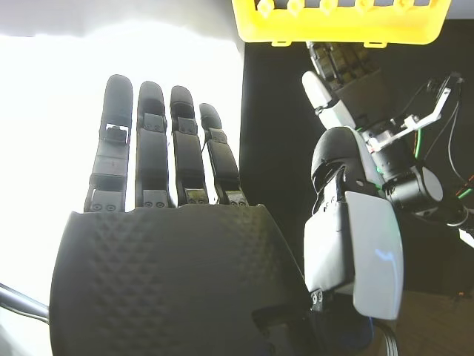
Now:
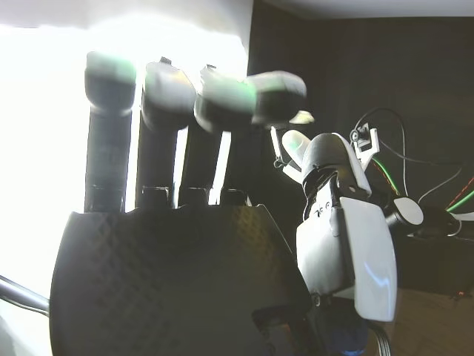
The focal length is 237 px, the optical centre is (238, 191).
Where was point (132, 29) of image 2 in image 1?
[128, 36]
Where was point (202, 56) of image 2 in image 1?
[198, 62]
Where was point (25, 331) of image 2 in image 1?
[25, 338]
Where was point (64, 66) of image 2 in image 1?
[60, 74]
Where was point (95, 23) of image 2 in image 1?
[91, 31]
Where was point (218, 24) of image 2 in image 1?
[213, 29]
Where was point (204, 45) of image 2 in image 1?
[199, 51]
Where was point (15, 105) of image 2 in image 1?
[12, 113]
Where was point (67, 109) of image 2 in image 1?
[65, 116]
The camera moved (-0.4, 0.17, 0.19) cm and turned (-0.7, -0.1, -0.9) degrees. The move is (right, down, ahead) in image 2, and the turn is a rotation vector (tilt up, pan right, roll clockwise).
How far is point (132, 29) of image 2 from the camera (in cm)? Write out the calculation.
Same point in image 1: (128, 36)
Lens distortion: too large to triangulate
Estimated depth ≈ 35.8 cm
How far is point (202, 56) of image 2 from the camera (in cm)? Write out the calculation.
Same point in image 1: (198, 62)
Lens distortion: small
Without the rotation = (198, 62) rotated by (0.7, 0.1, 0.9) degrees = (200, 58)
Parallax in x = 200 - 202 = -2 px, too small to triangulate
Estimated depth ≈ 46.1 cm
